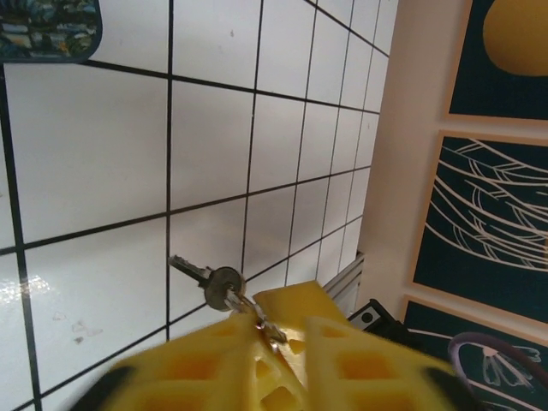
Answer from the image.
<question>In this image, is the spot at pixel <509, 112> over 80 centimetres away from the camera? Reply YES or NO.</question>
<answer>NO</answer>
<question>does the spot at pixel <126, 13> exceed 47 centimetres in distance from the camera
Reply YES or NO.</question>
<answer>NO</answer>
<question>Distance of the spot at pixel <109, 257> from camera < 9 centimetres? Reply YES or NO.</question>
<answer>NO</answer>
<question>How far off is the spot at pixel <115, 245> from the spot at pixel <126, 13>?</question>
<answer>14.5 centimetres</answer>
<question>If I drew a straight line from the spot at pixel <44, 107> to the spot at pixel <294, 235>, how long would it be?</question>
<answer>32.7 centimetres</answer>
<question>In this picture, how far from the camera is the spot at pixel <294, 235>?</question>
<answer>45.2 centimetres</answer>
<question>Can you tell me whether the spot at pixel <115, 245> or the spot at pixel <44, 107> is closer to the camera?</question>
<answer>the spot at pixel <44, 107></answer>
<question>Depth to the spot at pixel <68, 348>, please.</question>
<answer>21.7 centimetres</answer>
